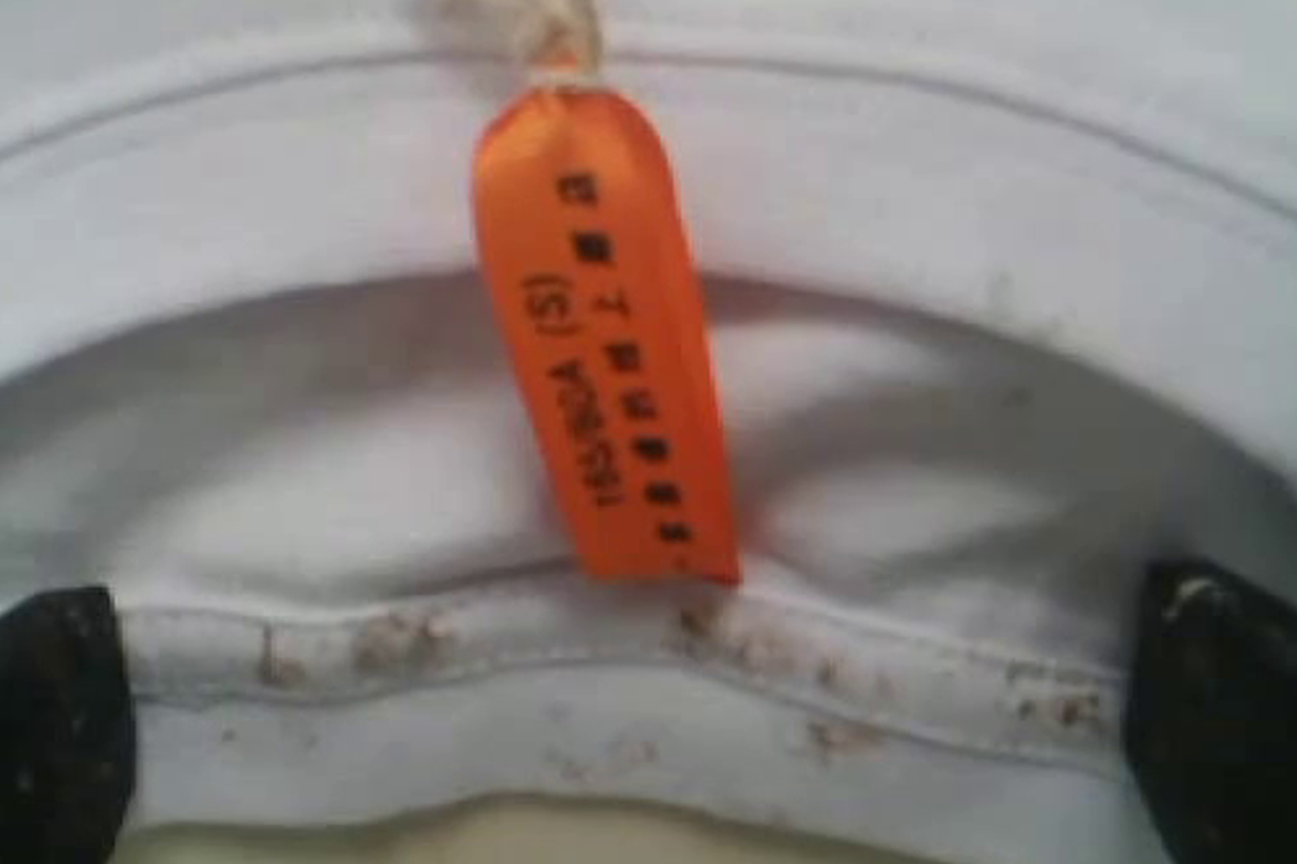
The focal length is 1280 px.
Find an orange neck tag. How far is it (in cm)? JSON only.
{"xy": [585, 262], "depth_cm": 9.9}
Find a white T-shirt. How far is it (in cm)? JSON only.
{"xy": [1039, 71], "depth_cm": 10.0}
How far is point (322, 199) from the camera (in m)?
0.11
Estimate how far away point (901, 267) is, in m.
0.10
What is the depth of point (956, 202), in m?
0.10
